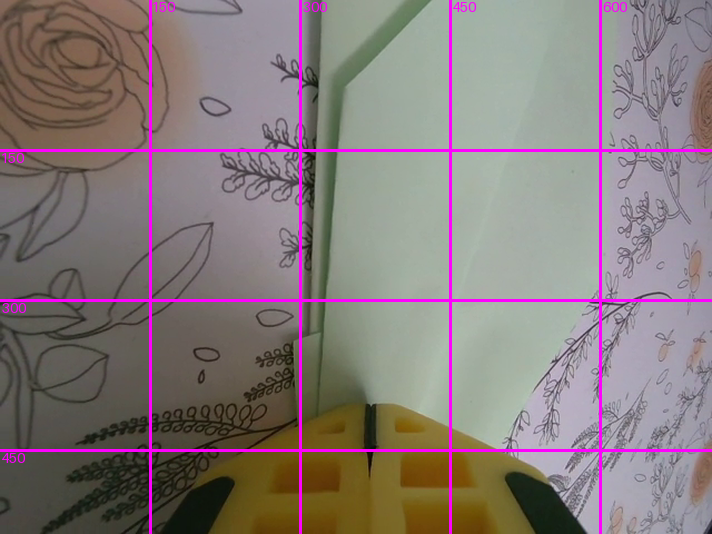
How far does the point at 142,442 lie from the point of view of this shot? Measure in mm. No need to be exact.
70 mm
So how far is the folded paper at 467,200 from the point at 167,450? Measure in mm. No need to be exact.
78 mm
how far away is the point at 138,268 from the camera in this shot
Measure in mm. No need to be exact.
65 mm
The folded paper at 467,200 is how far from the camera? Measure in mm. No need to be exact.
99 mm
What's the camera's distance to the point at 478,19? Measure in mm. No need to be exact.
93 mm
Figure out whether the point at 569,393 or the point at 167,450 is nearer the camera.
the point at 167,450
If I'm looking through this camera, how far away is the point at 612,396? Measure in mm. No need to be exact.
164 mm
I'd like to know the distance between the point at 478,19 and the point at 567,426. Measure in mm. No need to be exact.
130 mm
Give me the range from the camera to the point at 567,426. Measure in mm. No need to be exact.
148 mm
